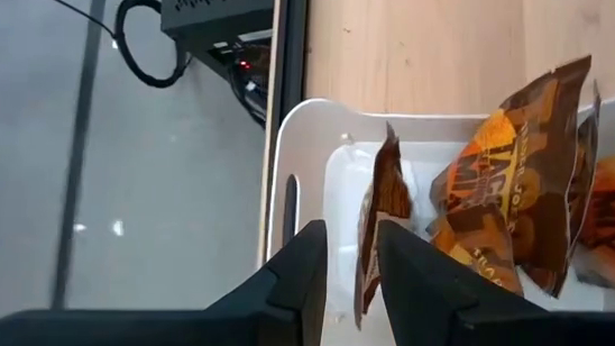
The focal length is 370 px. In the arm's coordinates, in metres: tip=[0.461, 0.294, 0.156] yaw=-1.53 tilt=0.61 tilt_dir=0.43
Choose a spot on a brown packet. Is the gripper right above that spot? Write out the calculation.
Brown packet: at (386, 200)
Where the gripper would land: (392, 247)
Error right in the picture ≈ 0.006 m
Error up in the picture ≈ 0.019 m
Picture right, in the arm's axes = (cos(yaw), sin(yaw)) = (cos(-1.53), sin(-1.53)) = (0.041, -0.999)
Picture up, in the arm's axes = (-sin(yaw), cos(yaw)) = (0.999, 0.041)
Move = error right · picture right + error up · picture up = 0.006 · (0.041, -0.999) + 0.019 · (0.999, 0.041) = (0.019, -0.005) m
Target = tip + move = (0.461, 0.294) + (0.019, -0.005) = (0.480, 0.289) m
Length of the move = √(0.019² + (-0.005)²) = 0.01965 m
Lined up (within 0.02 m)? 0.01965 < 0.02, so yes
